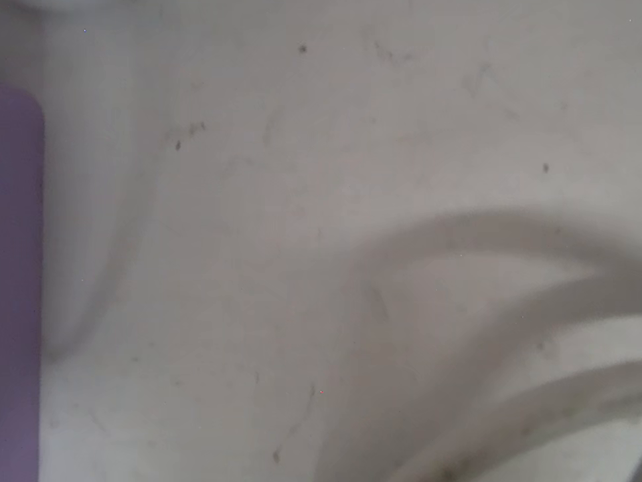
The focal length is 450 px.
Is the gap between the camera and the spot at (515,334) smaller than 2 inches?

no

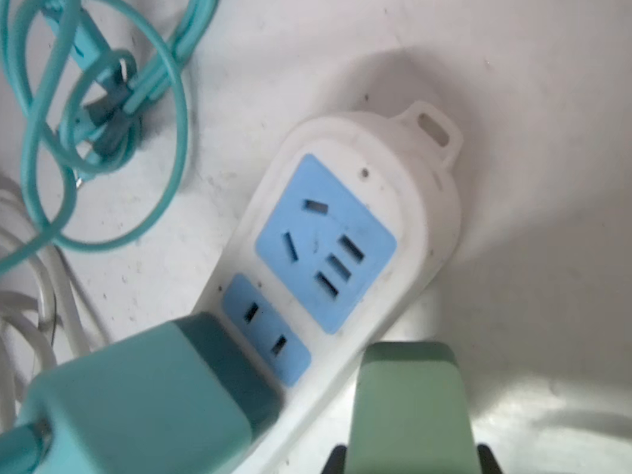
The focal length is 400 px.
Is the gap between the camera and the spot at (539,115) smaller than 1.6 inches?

no

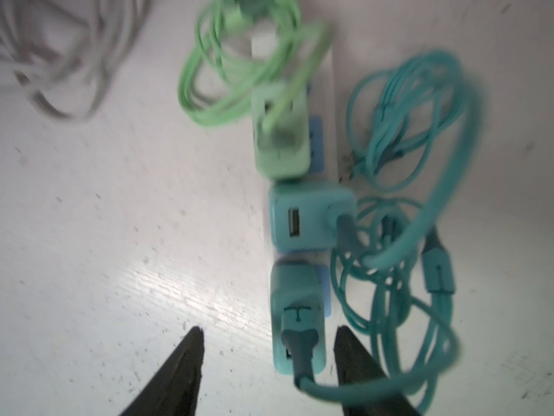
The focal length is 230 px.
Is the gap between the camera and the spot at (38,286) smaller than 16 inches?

yes

